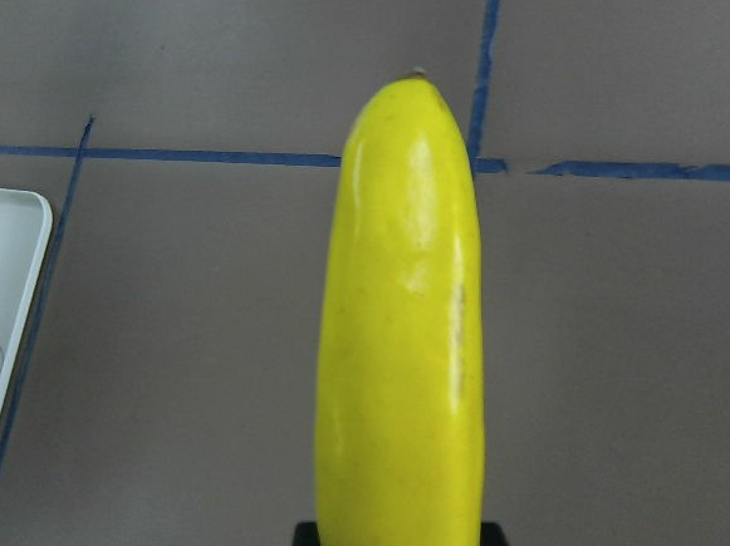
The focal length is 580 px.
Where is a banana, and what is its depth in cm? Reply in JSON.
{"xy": [400, 438], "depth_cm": 12.8}
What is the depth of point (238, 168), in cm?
50.8
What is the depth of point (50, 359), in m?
0.56
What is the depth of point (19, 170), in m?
0.66
